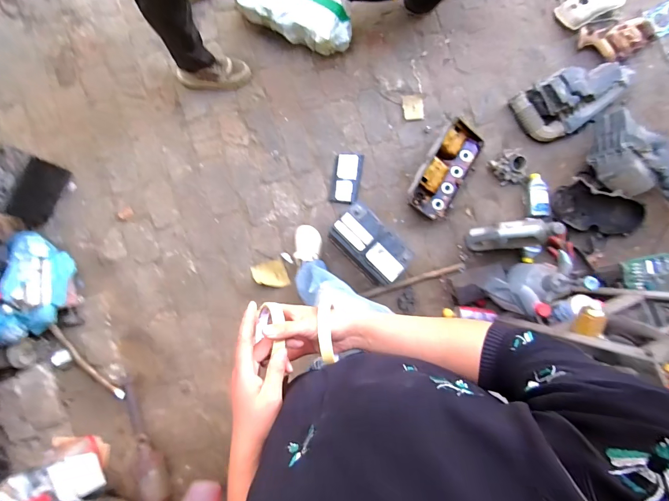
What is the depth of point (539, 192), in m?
1.37
